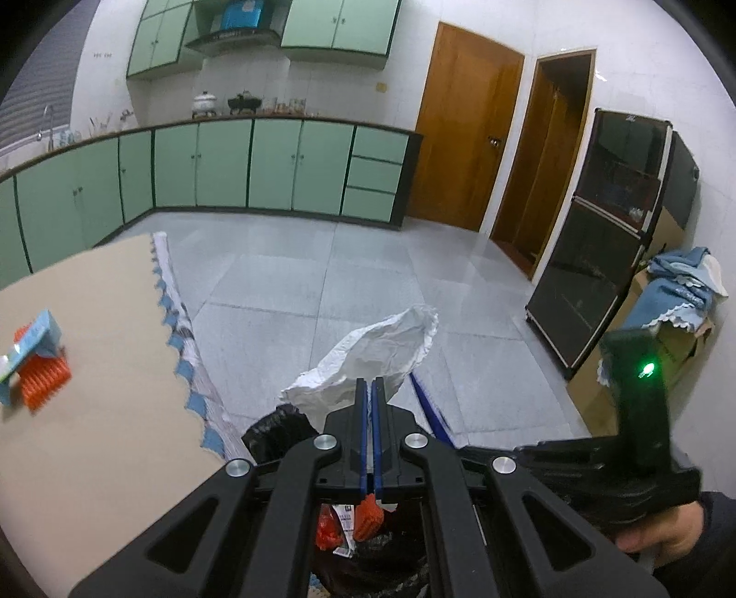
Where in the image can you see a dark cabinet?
(607, 239)

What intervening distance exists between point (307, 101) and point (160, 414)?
98.13 inches

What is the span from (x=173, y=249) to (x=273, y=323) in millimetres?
947

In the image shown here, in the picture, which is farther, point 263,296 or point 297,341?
point 263,296

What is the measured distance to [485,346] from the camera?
1123 mm

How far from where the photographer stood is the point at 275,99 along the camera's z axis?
150.8 cm

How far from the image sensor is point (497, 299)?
58.66 inches

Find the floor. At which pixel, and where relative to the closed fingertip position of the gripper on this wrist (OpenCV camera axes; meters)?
(321, 285), offset (-0.209, -0.161, 1.149)

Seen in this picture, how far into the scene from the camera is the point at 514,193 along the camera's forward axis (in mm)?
2175

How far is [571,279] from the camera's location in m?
1.017

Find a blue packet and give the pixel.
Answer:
(30,350)

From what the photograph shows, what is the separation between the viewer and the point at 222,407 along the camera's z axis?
179 mm

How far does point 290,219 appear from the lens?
6.290 ft

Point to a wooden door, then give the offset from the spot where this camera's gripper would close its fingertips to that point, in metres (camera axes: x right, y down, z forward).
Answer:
[465,129], offset (0.862, -1.656, 1.858)

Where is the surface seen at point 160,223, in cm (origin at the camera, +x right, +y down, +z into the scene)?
(-154.8, -67.2, 161.3)

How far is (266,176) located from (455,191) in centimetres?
165.2

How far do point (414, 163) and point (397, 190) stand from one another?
0.241 metres

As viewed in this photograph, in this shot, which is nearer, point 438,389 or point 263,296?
point 438,389

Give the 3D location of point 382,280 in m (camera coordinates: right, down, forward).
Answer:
(0.077, -0.161, 1.404)

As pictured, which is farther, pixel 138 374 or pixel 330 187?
pixel 330 187

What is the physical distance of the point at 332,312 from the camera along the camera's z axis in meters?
1.130

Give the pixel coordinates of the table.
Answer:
[92, 368]

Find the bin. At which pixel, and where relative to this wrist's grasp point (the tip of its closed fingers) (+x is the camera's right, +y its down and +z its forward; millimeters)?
(275, 427), offset (-137, 137, 251)
